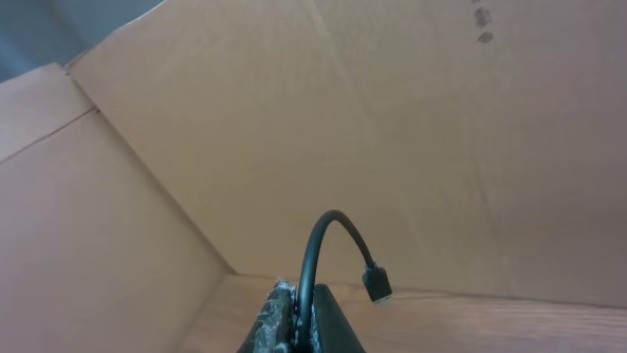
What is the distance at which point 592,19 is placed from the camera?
0.341 metres

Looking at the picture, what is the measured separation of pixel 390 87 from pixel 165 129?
1.767 ft

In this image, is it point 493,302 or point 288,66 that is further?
point 493,302

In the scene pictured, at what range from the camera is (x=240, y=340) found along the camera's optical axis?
3.056ft

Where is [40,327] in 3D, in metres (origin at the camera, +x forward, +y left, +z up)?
(0.794, 0.641, -0.354)

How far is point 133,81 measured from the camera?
28.26 inches

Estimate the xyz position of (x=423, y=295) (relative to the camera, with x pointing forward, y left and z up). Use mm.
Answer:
(774, -247, -267)

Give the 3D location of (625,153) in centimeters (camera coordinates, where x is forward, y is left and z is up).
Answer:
(41.4, -37.6, 2.8)

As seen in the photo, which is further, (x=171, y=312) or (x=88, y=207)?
(x=171, y=312)

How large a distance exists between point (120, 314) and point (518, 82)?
104.7cm

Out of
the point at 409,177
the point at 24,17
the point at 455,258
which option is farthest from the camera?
the point at 24,17

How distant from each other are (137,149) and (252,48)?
20.76 inches

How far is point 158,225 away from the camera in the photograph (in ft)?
3.404

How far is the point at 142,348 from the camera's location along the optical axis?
3.135 feet

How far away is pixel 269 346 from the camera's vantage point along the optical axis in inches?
2.38

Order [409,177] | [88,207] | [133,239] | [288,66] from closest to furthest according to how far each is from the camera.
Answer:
[288,66] → [409,177] → [88,207] → [133,239]

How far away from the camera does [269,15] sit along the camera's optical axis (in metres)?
0.487

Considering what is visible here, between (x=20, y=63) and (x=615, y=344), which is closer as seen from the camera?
(x=615, y=344)

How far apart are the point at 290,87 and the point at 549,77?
1.146 ft

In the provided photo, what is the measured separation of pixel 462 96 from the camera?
1.467ft

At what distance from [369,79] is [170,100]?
1.427 ft

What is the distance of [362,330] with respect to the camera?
78.1cm

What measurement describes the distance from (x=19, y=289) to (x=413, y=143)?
921 millimetres
